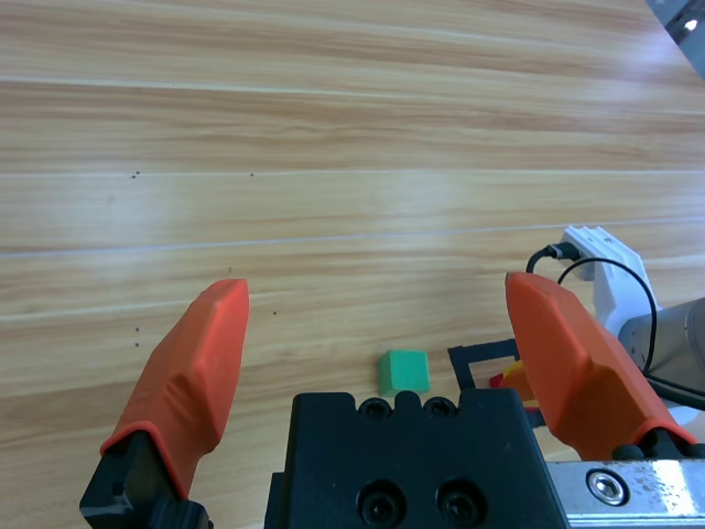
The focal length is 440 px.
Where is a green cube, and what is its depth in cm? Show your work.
Location: (402, 368)
Edges: (379, 373), (429, 371)
Apparent span = sqrt((429 - 379)^2 + (373 - 371)^2) = 50 px
Physical span: about 5.1 cm
Depth = focal length * physical span / apparent span = 440 * 5.1 / 50 = 44.9 cm
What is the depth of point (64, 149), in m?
0.498
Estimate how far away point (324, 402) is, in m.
0.079
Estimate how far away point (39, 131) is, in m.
0.500
